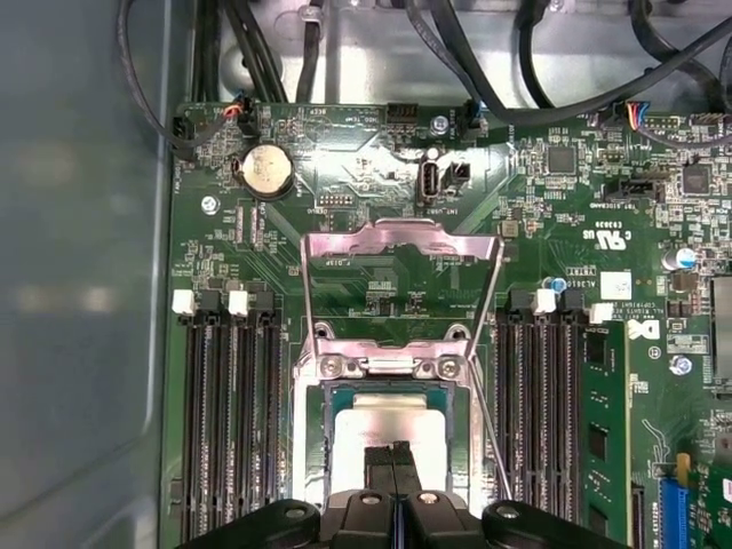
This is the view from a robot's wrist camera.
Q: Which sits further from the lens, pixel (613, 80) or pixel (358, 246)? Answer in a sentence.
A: Pixel (613, 80) lies farther out.
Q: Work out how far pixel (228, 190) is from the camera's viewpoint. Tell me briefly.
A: Around 7.4 inches.
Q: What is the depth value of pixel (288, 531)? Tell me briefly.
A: About 3.7 inches.
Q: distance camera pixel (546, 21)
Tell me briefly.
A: Roughly 8.2 inches from the viewpoint.
